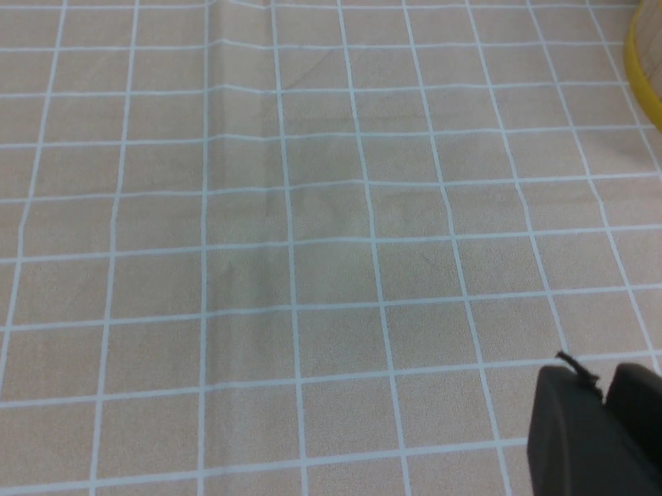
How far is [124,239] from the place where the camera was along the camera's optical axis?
340mm

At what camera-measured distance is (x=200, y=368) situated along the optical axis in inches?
12.04

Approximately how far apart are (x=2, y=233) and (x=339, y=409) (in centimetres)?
20.2

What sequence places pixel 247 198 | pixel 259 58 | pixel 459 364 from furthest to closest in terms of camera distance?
pixel 259 58
pixel 247 198
pixel 459 364

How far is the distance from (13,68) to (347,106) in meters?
0.209

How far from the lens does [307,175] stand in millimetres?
368

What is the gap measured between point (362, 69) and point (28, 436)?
0.288 m

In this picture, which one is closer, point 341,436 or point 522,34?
point 341,436

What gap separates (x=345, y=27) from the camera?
0.434 m

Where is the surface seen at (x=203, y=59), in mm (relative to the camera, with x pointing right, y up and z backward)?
(-82, 122, -410)

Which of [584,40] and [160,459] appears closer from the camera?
[160,459]

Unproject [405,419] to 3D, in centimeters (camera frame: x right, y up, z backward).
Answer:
(3.6, -8.3, -29.8)

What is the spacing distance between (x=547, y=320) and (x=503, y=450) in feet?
0.246

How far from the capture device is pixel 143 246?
0.338 m

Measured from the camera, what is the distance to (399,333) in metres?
0.320

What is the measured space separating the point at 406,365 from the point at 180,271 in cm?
12.8

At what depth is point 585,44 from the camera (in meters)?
0.438

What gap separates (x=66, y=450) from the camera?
0.285 metres

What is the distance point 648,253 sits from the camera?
13.84 inches

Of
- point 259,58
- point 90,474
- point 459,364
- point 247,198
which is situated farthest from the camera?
point 259,58

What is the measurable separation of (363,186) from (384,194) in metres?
0.013

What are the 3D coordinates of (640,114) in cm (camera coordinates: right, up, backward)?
(20.3, 8.8, -40.6)

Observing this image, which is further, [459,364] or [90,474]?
[459,364]
